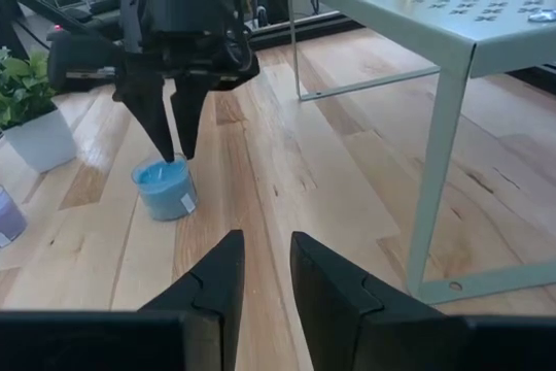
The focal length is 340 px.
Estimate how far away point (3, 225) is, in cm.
31.9
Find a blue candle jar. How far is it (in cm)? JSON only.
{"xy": [161, 178], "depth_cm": 28.9}
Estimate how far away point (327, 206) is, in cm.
28.7
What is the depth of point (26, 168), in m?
0.449
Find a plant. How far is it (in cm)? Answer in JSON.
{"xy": [1, 93], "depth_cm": 35.1}
